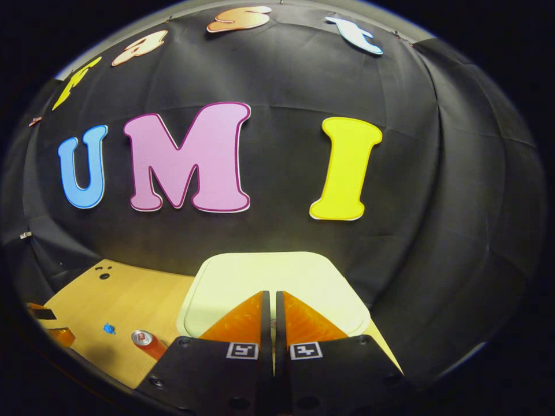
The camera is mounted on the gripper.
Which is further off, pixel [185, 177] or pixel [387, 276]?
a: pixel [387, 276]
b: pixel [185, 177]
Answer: a
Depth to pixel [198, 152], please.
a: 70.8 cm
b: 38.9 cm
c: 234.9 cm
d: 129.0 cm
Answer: b
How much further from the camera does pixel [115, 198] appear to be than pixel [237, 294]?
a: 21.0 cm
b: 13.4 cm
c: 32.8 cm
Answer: a
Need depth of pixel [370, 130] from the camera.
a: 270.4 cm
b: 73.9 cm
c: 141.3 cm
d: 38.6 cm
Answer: d
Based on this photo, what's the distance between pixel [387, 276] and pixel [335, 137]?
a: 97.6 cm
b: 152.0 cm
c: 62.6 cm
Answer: c
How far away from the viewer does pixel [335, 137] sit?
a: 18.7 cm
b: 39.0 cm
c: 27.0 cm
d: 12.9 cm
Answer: b
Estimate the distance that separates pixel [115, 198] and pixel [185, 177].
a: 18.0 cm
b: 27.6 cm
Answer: b
